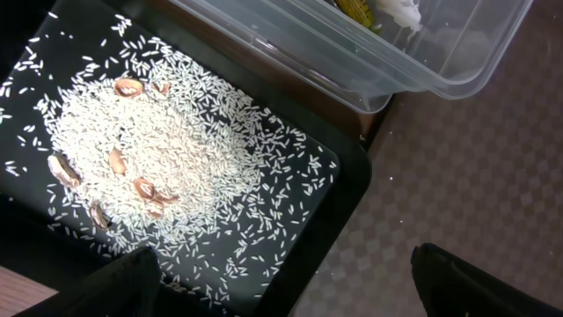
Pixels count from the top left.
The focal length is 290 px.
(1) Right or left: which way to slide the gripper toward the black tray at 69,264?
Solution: left
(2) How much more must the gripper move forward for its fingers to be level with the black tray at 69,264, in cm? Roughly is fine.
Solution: 8 centimeters
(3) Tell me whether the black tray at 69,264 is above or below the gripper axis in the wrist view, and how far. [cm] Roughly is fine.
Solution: 9 centimeters down
